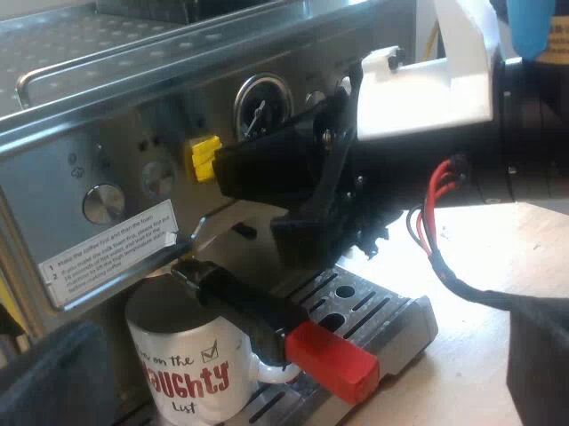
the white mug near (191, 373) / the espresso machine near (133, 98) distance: 0.20 m
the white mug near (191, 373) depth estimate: 0.37 m
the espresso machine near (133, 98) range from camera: 0.24 m
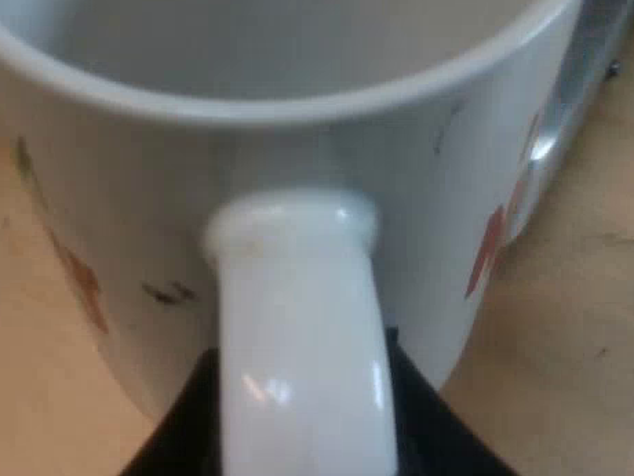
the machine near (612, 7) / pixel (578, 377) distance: 0.12 m
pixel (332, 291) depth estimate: 0.09 m
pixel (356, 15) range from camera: 0.16 m
